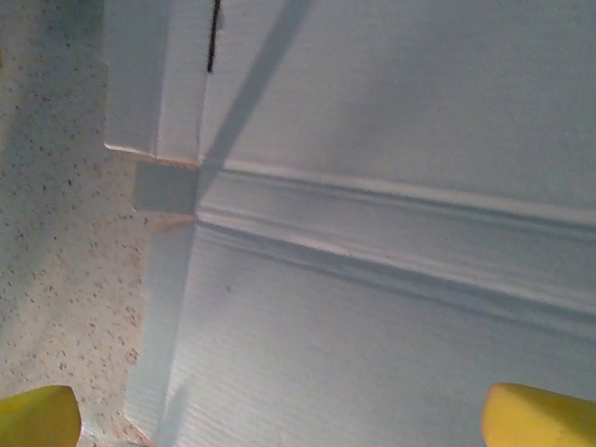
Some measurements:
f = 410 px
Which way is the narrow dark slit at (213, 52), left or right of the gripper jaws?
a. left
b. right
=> a
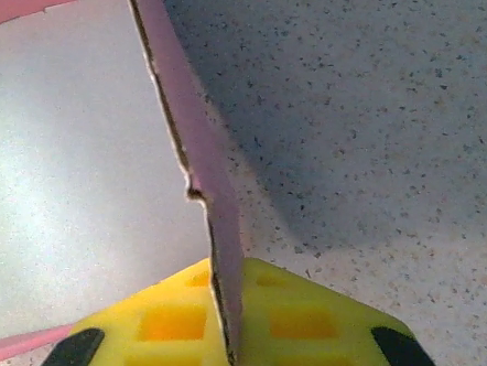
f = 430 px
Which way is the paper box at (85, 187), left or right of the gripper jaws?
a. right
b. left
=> b
